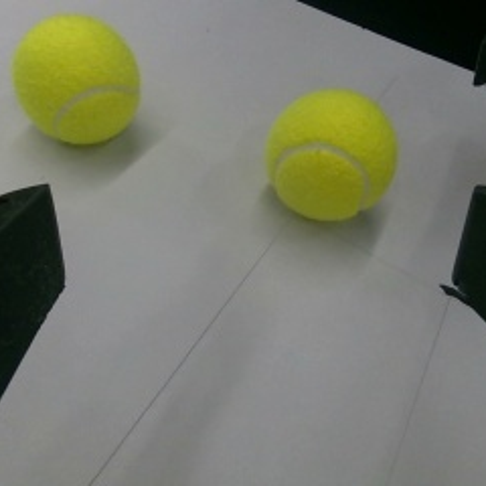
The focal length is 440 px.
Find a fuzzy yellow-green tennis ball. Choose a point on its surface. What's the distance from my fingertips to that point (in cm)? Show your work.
Where the fingertips would meet: pixel (249, 224), depth: about 10.8 cm
Fuzzy yellow-green tennis ball: pixel (73, 59), depth: about 21.0 cm
Ahead = object depth - fingertip depth = 21.0 - 10.8 = 10.2 cm
Right of the fingertips: about -8.0 cm
Down from the fingertips: about -8.3 cm
Distance = sqrt(ahead^2 + right^2 + down^2) = sqrt(10.2^2 + (-8.0)^2 + (-8.3)^2) = 15.4 cm
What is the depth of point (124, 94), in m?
0.23
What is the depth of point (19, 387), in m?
0.17
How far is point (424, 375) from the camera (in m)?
0.20
